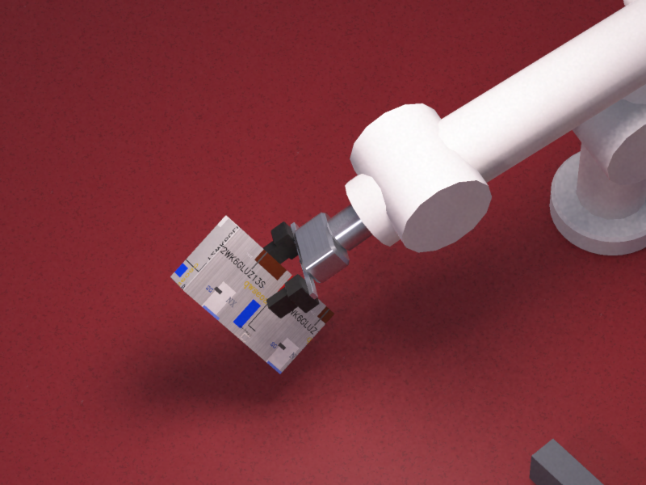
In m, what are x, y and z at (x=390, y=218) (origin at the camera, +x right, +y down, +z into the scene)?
(0.072, -0.025, 2.490)

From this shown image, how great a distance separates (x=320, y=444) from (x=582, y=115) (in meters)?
0.473

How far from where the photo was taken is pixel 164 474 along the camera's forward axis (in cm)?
261.6

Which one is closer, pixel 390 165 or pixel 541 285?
pixel 390 165

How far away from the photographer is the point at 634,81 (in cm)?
253.6

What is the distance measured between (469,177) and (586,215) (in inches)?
13.52

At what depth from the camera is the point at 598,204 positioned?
2746mm

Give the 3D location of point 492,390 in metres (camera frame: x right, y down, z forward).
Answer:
(0.194, 0.168, 2.670)

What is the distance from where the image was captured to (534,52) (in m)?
2.960

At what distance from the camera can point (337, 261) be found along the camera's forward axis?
2529mm

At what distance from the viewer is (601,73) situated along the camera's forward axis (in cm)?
251.5

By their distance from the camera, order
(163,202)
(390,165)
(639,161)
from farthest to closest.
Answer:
(163,202)
(639,161)
(390,165)

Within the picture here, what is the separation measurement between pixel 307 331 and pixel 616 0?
69.2 cm

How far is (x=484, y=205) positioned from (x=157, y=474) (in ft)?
1.567

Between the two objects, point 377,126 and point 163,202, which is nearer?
point 377,126

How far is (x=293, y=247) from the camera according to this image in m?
2.595

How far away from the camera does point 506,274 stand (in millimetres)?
2763
